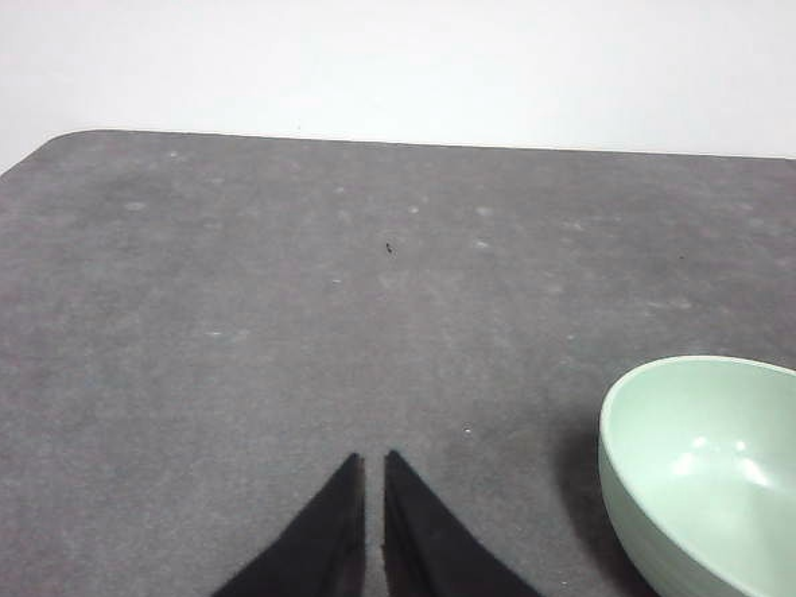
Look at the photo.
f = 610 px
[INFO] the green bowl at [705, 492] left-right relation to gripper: right
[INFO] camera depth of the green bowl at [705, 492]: 10.8 inches
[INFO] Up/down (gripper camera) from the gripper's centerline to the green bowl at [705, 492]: down
